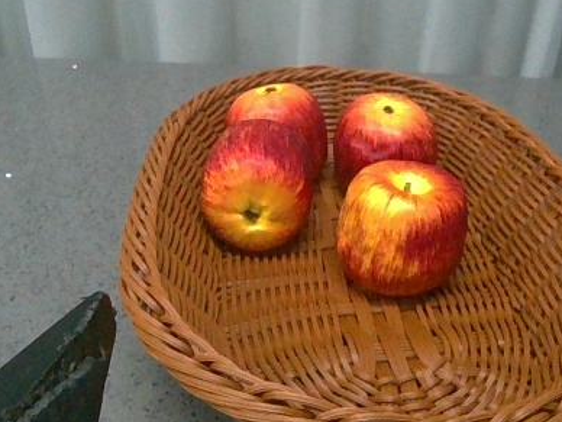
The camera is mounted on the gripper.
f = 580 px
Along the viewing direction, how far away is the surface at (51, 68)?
About 65 cm.
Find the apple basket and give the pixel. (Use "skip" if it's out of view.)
(527, 360)
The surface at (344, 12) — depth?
About 64 cm.
